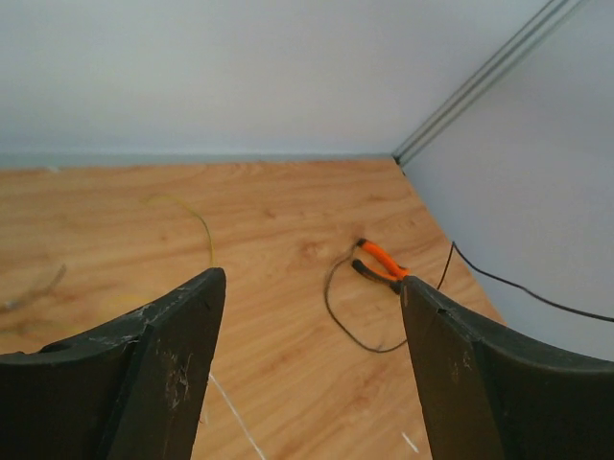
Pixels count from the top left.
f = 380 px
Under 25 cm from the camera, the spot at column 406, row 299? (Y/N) Y
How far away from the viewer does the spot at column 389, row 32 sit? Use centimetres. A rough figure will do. Approximately 49 cm
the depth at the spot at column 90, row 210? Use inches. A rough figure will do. Approximately 14 in
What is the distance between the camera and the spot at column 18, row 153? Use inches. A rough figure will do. Approximately 14 in
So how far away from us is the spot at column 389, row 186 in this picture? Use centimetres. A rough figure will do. Approximately 73 cm
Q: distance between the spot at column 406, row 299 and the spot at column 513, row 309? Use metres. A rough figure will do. Approximately 0.69 m
